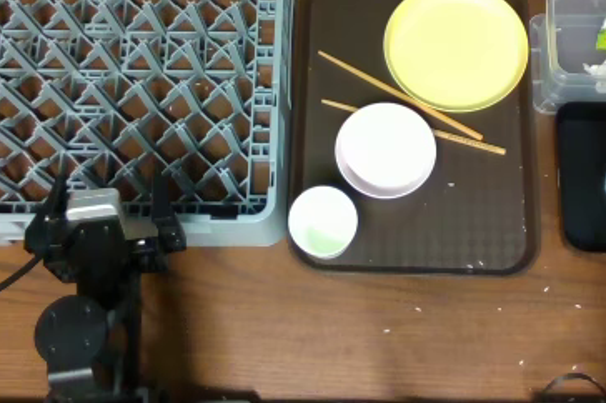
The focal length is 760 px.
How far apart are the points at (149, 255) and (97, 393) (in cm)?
13.4
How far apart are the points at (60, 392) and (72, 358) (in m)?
0.025
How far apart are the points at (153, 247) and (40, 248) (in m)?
0.110
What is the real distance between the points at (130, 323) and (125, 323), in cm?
0.5
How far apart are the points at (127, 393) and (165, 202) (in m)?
0.174
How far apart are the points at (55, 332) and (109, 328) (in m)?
0.040
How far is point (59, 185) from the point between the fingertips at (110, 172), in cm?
5.0
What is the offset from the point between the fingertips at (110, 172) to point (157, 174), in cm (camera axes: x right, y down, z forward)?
4.9, 0.1, -1.1
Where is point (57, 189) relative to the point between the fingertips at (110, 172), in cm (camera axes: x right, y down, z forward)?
-4.3, 1.4, -2.7
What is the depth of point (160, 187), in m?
0.734
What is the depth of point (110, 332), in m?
0.604
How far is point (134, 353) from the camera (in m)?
0.670
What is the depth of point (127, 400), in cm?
65.3
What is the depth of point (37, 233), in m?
0.691
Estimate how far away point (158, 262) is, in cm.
71.8
